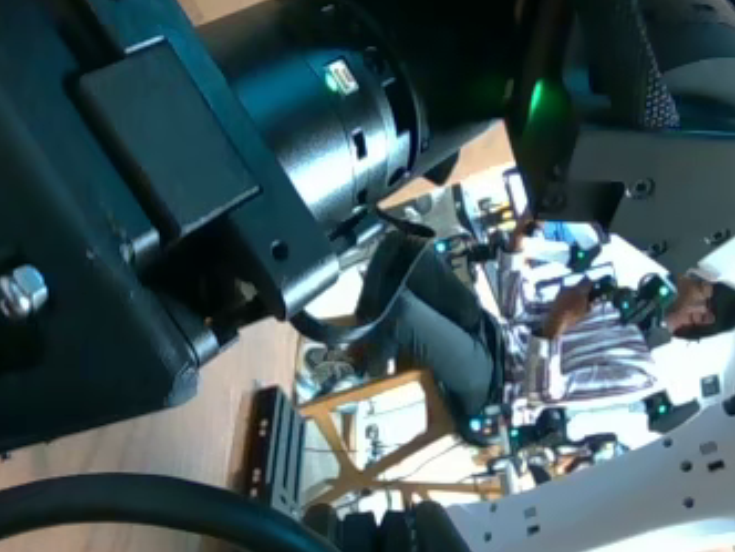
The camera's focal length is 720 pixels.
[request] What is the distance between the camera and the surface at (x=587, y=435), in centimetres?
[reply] approximately 202.5 cm
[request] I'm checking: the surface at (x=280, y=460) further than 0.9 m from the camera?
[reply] no
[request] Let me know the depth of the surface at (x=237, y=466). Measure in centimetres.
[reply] approximately 57.6 cm
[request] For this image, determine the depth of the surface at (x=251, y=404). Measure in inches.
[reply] approximately 24.8 in
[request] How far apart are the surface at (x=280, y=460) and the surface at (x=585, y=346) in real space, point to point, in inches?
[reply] approximately 60.7 in
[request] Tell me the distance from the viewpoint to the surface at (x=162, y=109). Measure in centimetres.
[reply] approximately 10.1 cm
